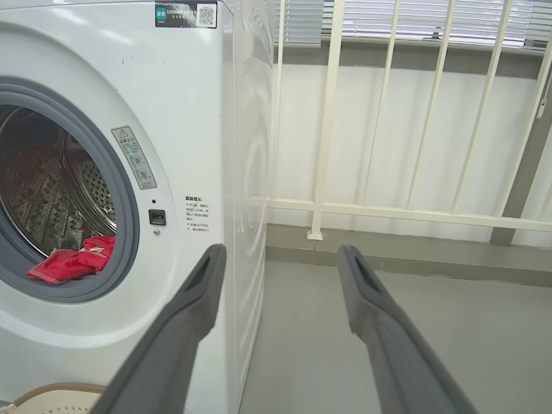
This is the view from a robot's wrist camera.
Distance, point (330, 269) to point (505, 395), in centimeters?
67.3 centimeters

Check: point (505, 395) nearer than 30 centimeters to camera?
No

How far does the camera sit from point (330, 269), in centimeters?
118.8 centimeters

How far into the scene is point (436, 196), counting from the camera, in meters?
1.286 meters

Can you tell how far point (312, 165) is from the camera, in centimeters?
129.9 centimeters

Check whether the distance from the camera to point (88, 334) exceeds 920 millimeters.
No

